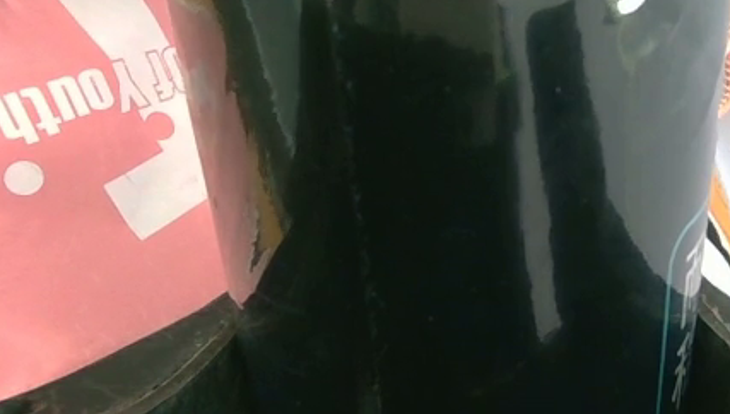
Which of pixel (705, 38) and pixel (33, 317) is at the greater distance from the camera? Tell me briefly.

I'd go with pixel (33, 317).

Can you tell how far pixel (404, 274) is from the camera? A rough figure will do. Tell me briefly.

Pixel (404, 274) sits about 0.08 m away.

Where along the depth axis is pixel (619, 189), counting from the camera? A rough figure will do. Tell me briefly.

It's about 0.07 m away.

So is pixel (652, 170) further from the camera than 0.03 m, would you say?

yes

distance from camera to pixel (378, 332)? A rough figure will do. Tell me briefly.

Roughly 0.08 m.

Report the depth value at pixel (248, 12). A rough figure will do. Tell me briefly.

Roughly 0.07 m from the viewpoint.

